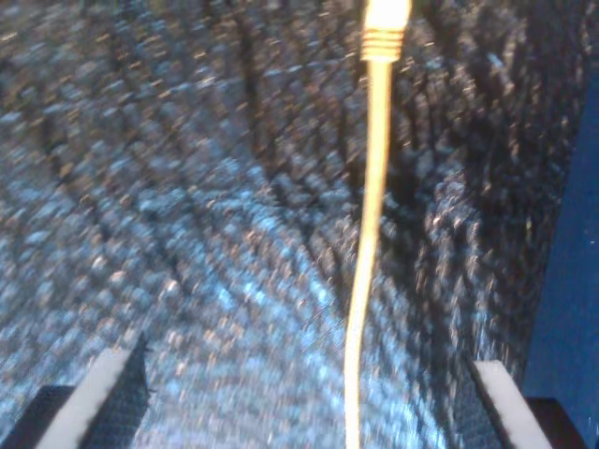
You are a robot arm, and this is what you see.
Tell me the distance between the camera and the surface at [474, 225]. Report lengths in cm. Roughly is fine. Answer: The range from the camera to the surface at [474, 225] is 22 cm.
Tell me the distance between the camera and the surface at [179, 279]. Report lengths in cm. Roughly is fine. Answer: The range from the camera to the surface at [179, 279] is 21 cm.
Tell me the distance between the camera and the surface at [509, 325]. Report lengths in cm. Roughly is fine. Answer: The range from the camera to the surface at [509, 325] is 24 cm.
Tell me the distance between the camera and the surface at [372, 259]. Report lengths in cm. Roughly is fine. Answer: The range from the camera to the surface at [372, 259] is 22 cm.
